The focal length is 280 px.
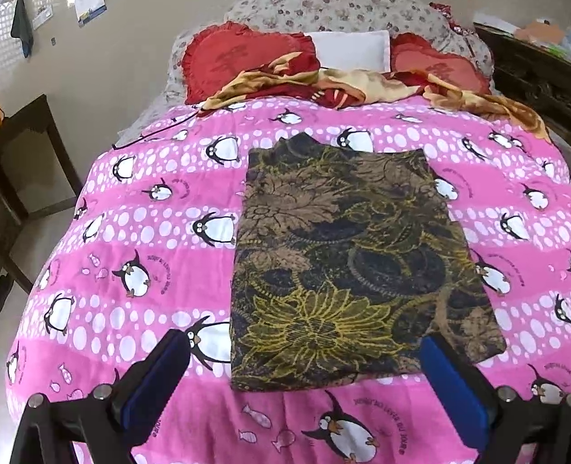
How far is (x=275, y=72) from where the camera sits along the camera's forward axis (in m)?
0.482

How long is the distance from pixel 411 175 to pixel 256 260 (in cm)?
21.4

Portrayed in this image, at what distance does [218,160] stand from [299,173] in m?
0.128

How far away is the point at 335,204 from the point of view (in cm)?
27.3

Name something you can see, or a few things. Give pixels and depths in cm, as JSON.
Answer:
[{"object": "red pillows", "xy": [243, 57], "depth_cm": 72.4}, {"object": "pink penguin blanket", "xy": [135, 225], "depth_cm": 30.8}, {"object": "folded floral garment", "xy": [347, 261], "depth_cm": 22.1}]

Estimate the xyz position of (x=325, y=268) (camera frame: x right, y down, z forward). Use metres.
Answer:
(0.033, 0.029, 0.223)

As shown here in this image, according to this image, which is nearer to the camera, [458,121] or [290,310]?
[290,310]

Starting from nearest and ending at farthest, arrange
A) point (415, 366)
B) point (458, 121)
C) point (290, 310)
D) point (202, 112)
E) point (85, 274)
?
point (415, 366), point (290, 310), point (85, 274), point (458, 121), point (202, 112)

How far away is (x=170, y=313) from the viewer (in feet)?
0.778

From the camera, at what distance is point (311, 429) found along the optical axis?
0.161 metres

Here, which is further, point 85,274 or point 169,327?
point 85,274

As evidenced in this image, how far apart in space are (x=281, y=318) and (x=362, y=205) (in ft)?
0.439

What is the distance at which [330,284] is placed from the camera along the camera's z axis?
0.213 metres

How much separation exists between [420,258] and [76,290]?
0.355 m

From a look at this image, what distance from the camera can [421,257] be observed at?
0.214 meters

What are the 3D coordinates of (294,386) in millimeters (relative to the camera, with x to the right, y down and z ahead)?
(5, 113, 180)

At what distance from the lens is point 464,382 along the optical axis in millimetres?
64

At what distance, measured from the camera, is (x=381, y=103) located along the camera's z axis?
0.455 m
